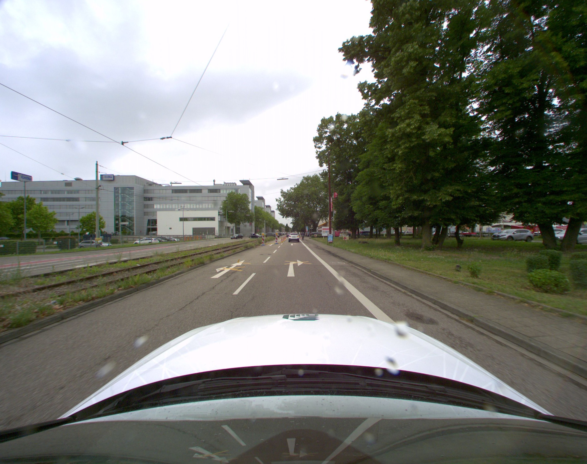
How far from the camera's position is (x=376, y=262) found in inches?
421

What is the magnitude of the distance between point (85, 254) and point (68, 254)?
1.15 m

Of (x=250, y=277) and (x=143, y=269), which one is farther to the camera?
(x=143, y=269)

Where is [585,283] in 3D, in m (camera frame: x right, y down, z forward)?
(7.49, 1.36, 5.72)

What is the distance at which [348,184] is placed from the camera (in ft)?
133

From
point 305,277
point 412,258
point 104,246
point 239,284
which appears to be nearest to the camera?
point 239,284

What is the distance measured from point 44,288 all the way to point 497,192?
2246 centimetres

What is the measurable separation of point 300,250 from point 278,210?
190 feet

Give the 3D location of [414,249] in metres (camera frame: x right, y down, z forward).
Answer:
(10.03, 1.56, 18.89)

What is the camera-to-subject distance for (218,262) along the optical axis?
473 inches

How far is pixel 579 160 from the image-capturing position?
12825 millimetres

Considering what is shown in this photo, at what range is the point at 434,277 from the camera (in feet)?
22.4

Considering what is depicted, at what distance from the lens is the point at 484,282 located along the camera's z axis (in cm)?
564

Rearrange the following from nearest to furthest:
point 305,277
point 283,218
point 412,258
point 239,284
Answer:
point 239,284 < point 305,277 < point 412,258 < point 283,218

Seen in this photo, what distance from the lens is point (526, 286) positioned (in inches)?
223

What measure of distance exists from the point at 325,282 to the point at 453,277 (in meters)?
3.69

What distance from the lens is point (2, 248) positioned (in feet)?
70.5

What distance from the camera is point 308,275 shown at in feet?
26.7

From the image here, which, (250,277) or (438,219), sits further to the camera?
(438,219)

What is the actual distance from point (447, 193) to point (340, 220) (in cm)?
2707

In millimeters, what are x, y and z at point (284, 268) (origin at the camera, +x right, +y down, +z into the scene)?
(-586, 1626, 9525)

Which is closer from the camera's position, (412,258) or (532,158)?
(412,258)

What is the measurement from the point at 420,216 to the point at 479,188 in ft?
14.2
